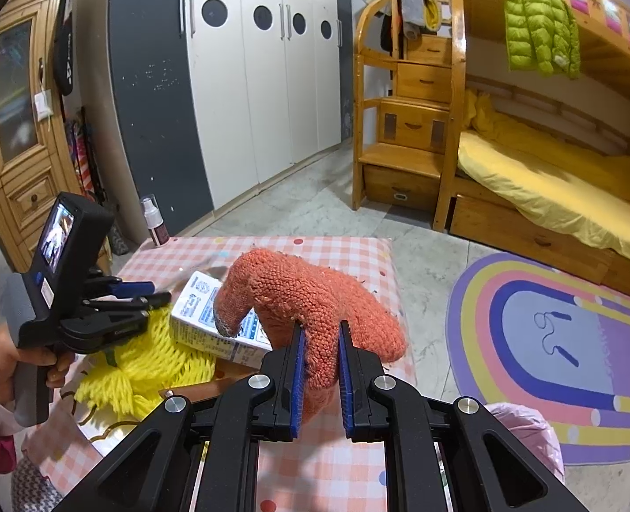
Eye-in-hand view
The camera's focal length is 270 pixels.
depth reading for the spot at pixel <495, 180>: 35.8 in.
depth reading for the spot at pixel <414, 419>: 2.3 in.
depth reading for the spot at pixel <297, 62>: 58.9 in.
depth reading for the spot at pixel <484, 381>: 23.5 in.
